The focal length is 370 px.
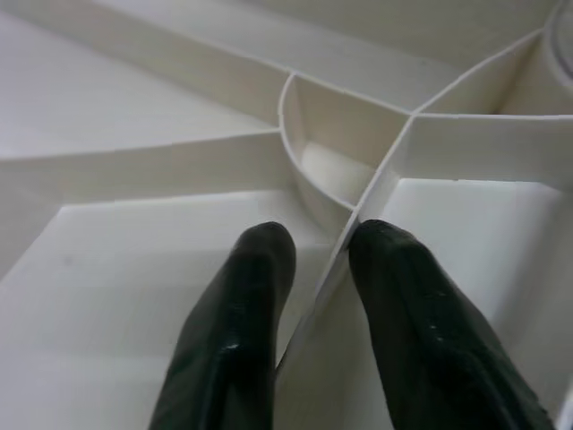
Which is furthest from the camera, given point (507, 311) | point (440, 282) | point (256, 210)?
point (256, 210)

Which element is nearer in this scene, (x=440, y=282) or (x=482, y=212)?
(x=440, y=282)

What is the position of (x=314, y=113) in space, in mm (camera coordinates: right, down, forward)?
(9, -37, 134)

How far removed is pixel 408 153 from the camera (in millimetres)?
116

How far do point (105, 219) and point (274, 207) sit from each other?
0.079 m

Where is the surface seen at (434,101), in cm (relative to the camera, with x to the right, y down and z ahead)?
(4.8, -3.7, 12.0)

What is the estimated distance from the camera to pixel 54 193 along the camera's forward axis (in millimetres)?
164

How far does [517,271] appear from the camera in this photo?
0.103 metres

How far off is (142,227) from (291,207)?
0.065 meters

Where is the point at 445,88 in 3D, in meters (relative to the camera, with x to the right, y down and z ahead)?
(0.052, -0.042, 0.121)

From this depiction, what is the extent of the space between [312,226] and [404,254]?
0.058 m

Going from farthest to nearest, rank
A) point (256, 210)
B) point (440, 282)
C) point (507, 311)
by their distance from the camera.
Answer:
point (256, 210) > point (507, 311) > point (440, 282)

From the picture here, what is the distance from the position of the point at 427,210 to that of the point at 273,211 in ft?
0.176

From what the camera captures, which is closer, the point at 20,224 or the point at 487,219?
the point at 487,219

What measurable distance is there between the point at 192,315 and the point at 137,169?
10.4cm

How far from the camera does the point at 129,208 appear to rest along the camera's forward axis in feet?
0.514

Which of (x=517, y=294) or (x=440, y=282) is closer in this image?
(x=440, y=282)

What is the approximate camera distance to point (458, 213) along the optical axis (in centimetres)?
11.5

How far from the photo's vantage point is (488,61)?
0.116 m

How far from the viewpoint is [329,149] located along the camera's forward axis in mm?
139

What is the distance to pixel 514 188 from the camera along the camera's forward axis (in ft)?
0.378

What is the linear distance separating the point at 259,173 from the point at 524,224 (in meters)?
0.090

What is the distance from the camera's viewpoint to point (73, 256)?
15.5 centimetres
